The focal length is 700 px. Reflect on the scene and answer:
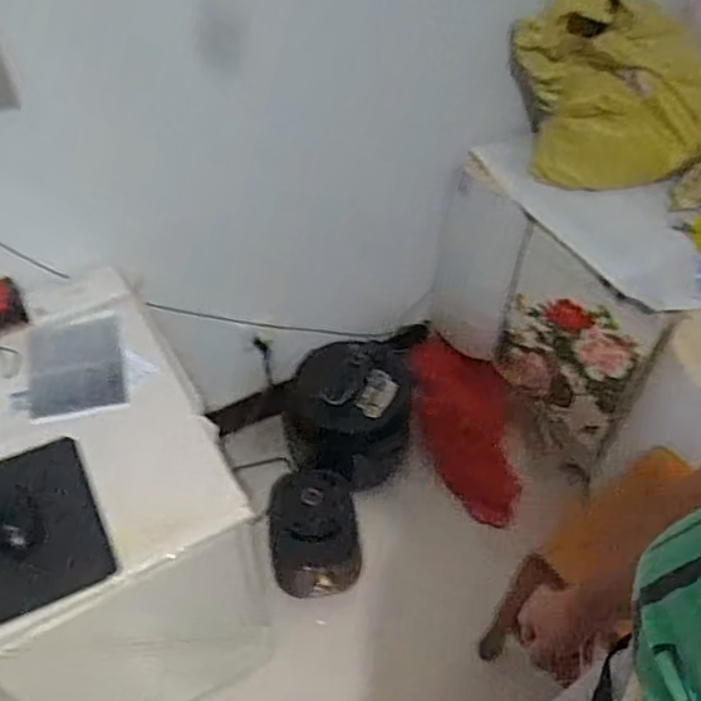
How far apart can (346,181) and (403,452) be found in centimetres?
61.9

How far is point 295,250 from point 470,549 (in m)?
0.797

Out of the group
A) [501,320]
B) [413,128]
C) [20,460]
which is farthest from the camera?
[501,320]

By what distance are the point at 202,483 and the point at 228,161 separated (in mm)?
684

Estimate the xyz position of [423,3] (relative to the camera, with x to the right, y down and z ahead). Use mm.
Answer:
(109, -511, 1076)

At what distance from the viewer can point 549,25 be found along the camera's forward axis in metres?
1.265

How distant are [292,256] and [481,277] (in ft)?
1.419

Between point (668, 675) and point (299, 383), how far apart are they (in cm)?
136.3

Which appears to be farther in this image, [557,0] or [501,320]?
[501,320]

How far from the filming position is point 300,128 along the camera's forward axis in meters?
1.334

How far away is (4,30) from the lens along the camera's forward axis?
2.986 feet

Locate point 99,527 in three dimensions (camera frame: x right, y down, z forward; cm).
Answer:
(-33.7, 23.8, 93.1)

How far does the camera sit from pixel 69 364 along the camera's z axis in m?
1.107

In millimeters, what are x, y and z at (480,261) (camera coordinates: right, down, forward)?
(291, -196, 1591)

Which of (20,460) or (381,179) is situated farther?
(381,179)

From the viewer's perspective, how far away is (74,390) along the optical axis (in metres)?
1.077

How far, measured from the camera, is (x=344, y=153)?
1406 mm

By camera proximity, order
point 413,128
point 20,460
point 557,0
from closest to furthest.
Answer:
point 20,460 < point 557,0 < point 413,128

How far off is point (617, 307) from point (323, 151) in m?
0.627

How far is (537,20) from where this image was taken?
1.249 m

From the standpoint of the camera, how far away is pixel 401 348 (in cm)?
163.2

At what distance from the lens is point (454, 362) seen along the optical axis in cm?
165.8

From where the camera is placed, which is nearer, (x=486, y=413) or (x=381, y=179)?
(x=381, y=179)
